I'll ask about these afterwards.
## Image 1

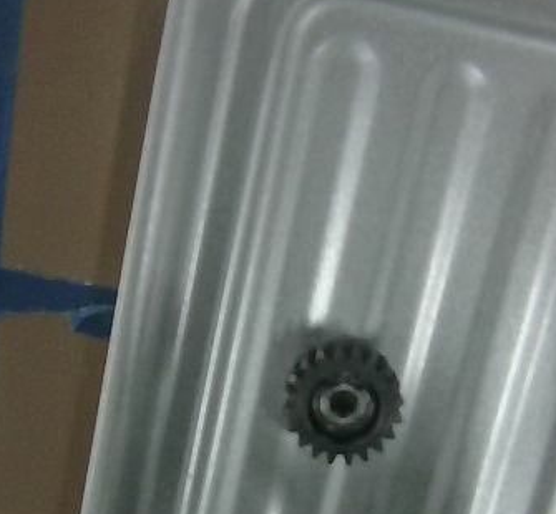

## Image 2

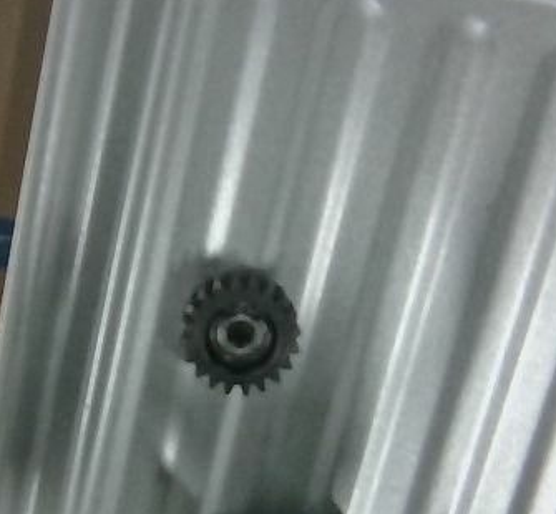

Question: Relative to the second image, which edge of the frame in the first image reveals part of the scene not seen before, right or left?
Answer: Left

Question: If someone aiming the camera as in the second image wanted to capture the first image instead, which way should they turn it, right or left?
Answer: Left

